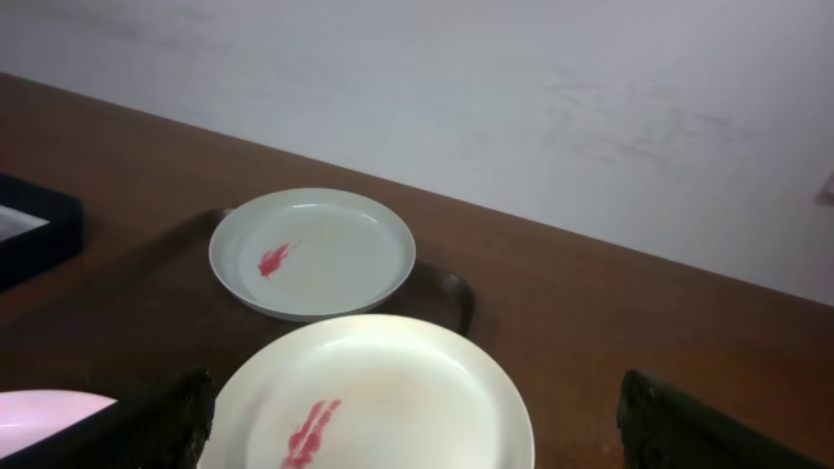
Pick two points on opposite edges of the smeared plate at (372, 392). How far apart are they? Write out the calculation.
True size ≈ 19.2 cm
Edge pixels: (222, 392), (516, 392)
Size in the image = 516 − 222 = 294 px
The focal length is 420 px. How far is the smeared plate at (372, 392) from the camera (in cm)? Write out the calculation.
Distance = focal length × true size ÷ size in the image = 420 × 19.2 ÷ 294 = 27.4 cm
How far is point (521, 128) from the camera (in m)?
0.565
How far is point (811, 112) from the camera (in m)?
0.474
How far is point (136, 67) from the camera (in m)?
0.674
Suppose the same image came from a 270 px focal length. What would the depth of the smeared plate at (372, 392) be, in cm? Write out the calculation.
Distance = focal length × true size ÷ size in the image = 270 × 19.2 ÷ 294 = 17.6 cm
